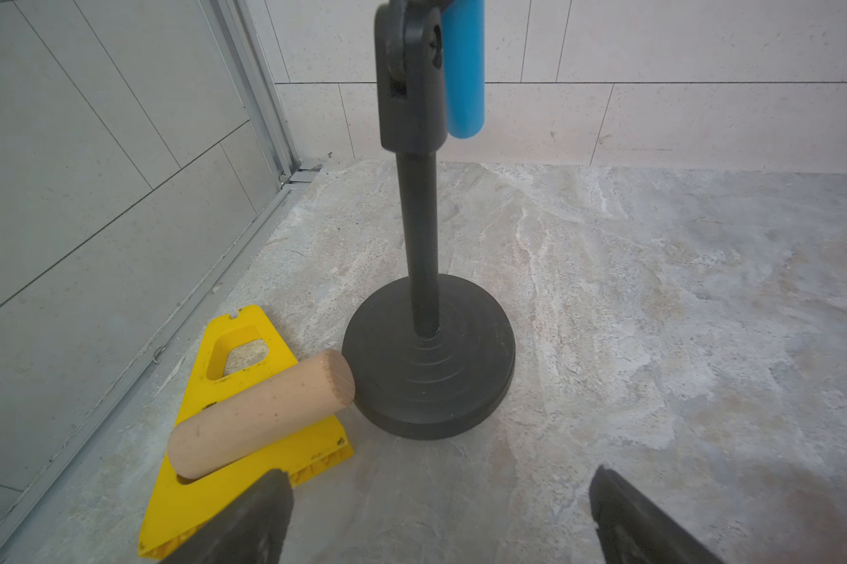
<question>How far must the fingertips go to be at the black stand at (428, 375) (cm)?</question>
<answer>8.3 cm</answer>
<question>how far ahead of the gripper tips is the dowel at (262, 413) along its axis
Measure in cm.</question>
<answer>4.6 cm</answer>
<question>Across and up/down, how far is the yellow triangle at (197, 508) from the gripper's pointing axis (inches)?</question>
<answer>left: 4.3 in / down: 2.2 in</answer>
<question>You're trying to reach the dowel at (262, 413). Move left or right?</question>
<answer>left</answer>
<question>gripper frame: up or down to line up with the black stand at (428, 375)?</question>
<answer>down</answer>
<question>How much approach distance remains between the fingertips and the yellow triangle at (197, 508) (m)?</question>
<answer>0.026 m</answer>
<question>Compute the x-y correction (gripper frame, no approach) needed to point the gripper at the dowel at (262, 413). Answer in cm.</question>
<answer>left: 8.2 cm / down: 2.2 cm</answer>
